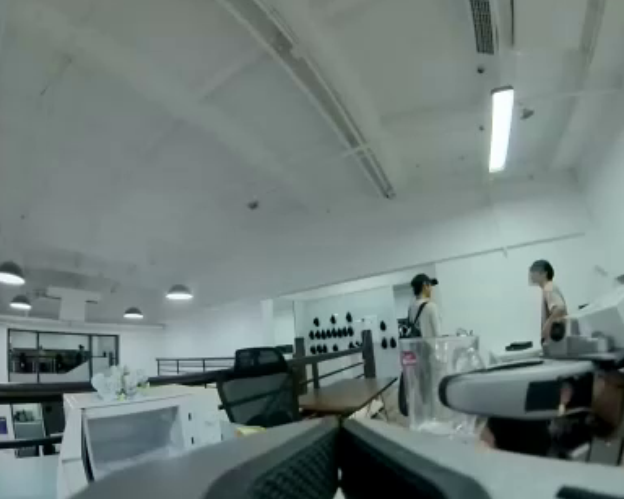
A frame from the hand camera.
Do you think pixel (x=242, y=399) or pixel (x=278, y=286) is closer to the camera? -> pixel (x=242, y=399)
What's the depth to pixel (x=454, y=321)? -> 3.10 m
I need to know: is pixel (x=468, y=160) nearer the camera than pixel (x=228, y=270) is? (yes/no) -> yes
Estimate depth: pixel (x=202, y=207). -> 4.19 m
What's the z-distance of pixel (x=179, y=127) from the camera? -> 2.71 m
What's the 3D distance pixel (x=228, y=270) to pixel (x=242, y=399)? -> 4.58 m
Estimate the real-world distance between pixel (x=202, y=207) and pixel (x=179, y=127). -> 1.68 m
